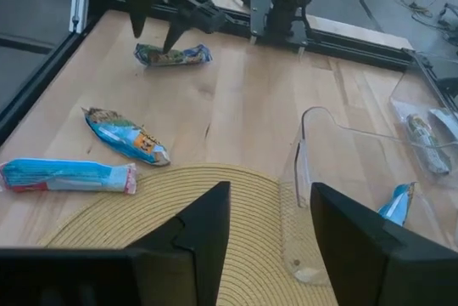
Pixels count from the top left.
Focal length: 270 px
end-effector offset to the green-and-blue granola bar at (174, 56) (centimetres): left 13 / up 4 / forward 39
